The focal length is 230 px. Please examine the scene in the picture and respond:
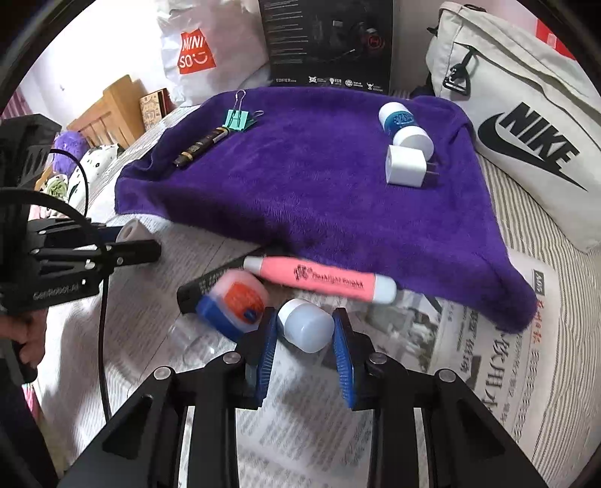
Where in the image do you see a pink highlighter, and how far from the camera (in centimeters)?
[319, 279], 12.4 centimeters

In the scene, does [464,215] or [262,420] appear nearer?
[262,420]

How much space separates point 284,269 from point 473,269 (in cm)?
10.3

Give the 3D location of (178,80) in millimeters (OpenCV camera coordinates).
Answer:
(-245, -336, 298)

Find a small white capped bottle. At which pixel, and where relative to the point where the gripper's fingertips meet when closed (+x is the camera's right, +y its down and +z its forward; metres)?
[306,324], offset (-0.001, -0.005, -0.028)

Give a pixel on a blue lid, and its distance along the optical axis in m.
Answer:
[220,318], 0.108 m

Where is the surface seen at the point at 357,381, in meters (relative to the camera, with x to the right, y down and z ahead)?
(0.017, 0.041, 0.066)

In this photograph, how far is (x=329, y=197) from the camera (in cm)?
17.2

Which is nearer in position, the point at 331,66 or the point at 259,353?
the point at 259,353

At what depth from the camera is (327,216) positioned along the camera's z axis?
0.394ft

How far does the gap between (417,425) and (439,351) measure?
0.149ft

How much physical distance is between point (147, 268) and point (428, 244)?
202 mm

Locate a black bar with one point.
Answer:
(210, 285)

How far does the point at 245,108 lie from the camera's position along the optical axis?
267 mm

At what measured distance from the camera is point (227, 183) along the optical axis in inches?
7.64

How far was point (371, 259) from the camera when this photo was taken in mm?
122

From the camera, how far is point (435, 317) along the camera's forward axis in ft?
0.398

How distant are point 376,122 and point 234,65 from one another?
27.1 cm

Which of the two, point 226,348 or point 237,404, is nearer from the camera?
point 237,404

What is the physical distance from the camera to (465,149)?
156 millimetres

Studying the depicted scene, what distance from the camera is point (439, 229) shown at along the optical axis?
147 millimetres
